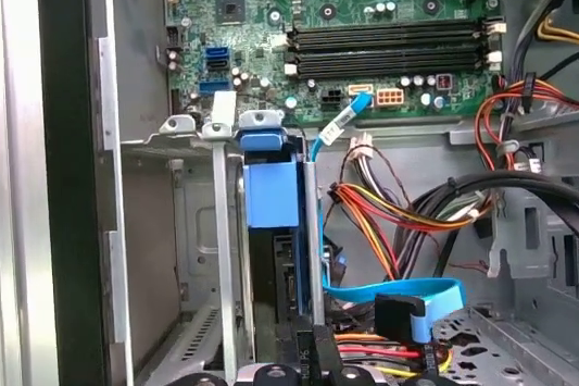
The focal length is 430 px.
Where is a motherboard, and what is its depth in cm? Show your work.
Location: (299, 10)
Edges: (166, 17), (499, 17)
Span in pixels = 499 - 166 = 333 px
Physical span ~ 23.6 cm
Distance from the camera = focal length * physical span / span in pixels = 430 * 23.6 / 333 = 30.5 cm
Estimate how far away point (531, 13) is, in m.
0.302
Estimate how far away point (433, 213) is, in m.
0.273
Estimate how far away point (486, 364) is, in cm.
24.0
